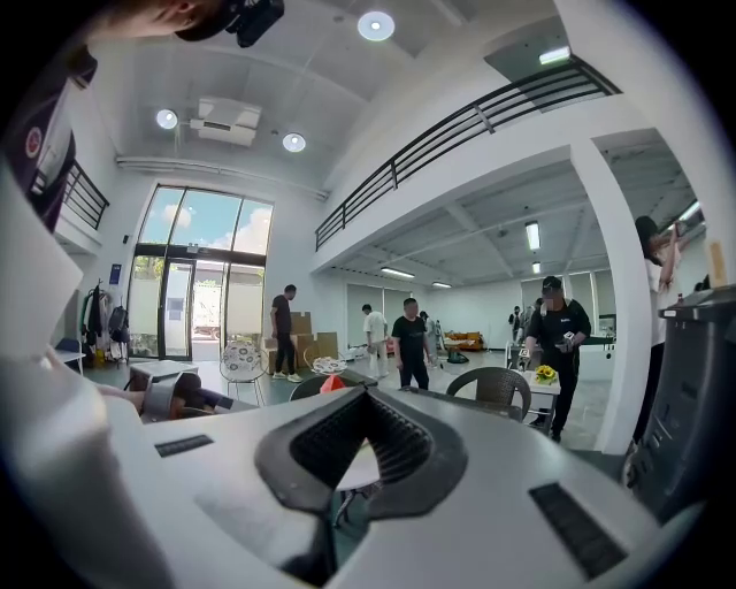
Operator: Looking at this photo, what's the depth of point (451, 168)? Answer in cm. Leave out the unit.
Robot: 143.5
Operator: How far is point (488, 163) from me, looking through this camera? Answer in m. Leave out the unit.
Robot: 1.138
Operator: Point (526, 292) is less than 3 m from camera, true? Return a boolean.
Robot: False
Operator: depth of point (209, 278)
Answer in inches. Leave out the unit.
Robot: 126.0
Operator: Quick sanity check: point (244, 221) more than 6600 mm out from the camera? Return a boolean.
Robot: False
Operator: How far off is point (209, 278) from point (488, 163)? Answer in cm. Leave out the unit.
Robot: 521.9
